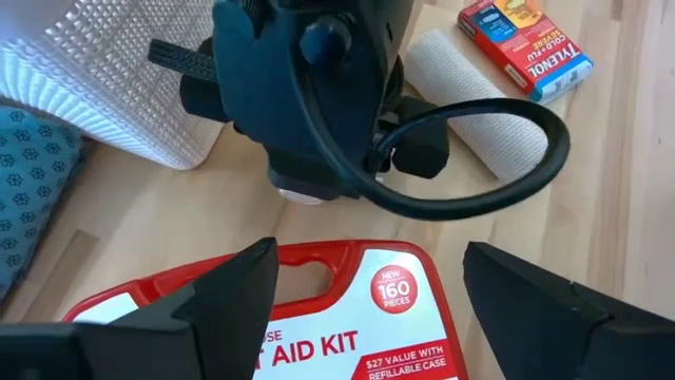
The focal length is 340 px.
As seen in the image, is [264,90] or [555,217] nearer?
[264,90]

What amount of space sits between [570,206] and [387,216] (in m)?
0.186

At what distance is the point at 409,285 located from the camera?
0.754ft

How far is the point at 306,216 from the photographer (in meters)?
0.329

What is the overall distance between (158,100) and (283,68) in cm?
15.1

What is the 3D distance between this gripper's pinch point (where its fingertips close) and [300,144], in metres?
0.060

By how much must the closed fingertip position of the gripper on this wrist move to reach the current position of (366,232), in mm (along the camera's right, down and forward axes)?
(15, 18, 217)

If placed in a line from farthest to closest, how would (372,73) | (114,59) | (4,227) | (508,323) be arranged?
(4,227)
(114,59)
(372,73)
(508,323)

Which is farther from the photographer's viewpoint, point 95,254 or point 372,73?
point 95,254

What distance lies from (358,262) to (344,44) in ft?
0.517

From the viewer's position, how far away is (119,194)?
0.321m

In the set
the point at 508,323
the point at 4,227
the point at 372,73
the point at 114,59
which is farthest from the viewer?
the point at 4,227

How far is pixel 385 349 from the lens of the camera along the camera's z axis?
21.7 cm

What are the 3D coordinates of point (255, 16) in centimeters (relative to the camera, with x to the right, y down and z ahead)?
(-2.8, -5.8, 11.1)

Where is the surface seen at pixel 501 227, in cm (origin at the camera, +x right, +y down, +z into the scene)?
(15.8, 3.3, 33.4)

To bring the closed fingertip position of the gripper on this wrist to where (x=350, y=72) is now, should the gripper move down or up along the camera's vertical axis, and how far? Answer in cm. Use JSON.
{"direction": "up", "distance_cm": 6.1}

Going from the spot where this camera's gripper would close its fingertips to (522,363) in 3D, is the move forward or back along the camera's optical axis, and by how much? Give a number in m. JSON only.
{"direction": "back", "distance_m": 0.031}

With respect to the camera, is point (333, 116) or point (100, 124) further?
point (100, 124)

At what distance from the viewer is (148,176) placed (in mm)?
327

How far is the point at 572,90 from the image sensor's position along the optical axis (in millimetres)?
372

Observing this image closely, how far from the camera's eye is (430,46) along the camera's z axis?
0.320 metres

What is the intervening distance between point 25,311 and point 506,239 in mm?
433

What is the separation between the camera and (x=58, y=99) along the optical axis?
211mm

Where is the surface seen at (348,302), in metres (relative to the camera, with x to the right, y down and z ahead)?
(0.005, 0.071, 0.225)

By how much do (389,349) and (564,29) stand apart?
0.413m

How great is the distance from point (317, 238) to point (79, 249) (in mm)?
214

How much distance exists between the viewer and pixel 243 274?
0.259 feet
